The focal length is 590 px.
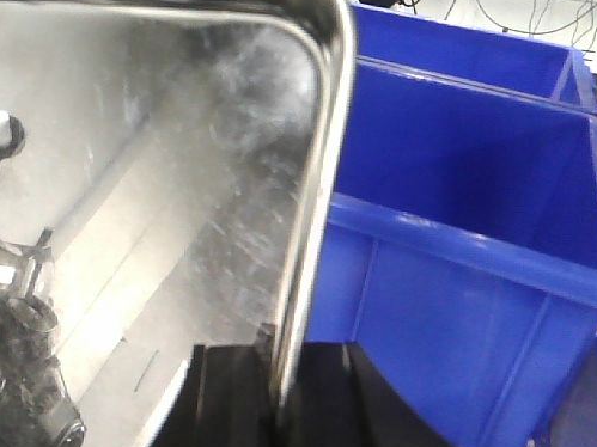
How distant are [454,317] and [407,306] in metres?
0.03

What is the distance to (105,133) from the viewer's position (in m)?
0.19

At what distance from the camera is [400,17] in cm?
89.3

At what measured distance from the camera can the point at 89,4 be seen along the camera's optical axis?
0.19 meters

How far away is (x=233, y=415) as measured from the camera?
0.320ft

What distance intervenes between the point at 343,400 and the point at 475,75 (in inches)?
33.84

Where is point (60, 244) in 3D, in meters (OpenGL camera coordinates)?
(-0.073, -0.006, -0.178)

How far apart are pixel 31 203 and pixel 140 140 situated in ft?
0.13

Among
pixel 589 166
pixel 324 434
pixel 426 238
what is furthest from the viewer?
pixel 589 166

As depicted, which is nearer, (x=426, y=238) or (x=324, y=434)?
(x=324, y=434)

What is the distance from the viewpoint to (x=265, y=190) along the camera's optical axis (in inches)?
6.28

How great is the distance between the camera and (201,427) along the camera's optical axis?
0.308 feet

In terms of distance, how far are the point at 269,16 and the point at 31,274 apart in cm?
10.6

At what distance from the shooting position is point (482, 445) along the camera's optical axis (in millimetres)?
444

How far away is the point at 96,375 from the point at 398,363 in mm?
288

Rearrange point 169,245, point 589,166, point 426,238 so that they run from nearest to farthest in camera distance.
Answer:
point 169,245 < point 426,238 < point 589,166

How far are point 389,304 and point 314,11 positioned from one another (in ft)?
0.87

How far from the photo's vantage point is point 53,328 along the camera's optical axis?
171 mm

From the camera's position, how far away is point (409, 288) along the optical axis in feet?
1.25

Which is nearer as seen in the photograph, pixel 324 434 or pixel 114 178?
pixel 324 434

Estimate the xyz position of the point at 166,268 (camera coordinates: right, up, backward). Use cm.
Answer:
(-3.8, -1.3, -17.0)

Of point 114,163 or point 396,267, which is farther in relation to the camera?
point 396,267

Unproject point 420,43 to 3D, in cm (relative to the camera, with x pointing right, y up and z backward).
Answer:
(18.0, 26.7, -89.3)
